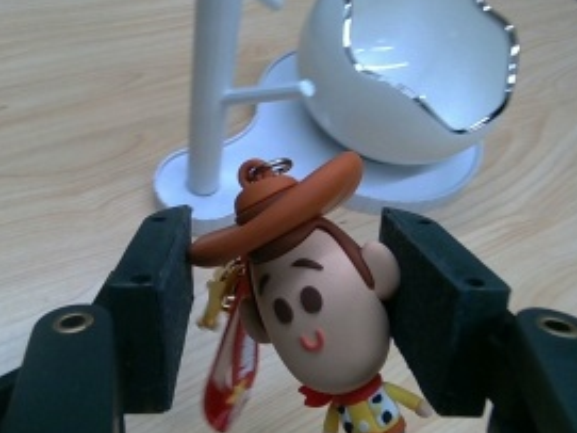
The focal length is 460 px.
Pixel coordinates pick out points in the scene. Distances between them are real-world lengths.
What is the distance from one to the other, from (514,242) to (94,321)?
314 millimetres

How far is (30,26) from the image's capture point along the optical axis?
1.133 ft

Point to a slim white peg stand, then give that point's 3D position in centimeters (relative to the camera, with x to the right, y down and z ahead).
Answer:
[216,79], at (-3.4, -6.3, 21.0)

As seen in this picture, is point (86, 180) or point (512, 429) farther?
point (86, 180)

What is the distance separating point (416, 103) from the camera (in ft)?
0.807

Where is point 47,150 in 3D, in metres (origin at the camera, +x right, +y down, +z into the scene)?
(-0.154, -0.042, 0.280)

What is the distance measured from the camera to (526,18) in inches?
20.49

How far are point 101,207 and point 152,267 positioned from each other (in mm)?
210

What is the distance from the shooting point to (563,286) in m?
0.309

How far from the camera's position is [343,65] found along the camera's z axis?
0.250 metres

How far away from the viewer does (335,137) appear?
291mm

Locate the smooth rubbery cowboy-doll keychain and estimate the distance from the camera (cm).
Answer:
(316,314), 8.6 cm

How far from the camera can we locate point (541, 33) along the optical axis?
50.8 centimetres

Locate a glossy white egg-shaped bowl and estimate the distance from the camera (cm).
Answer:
[401, 62], 34.0 cm

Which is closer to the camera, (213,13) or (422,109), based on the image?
(213,13)

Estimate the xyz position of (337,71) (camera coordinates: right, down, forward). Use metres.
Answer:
(0.026, -0.078, 0.254)

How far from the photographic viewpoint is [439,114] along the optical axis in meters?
0.340

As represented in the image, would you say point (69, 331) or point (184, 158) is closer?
point (69, 331)

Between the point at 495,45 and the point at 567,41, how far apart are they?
25.7cm

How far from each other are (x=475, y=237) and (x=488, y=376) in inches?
10.14
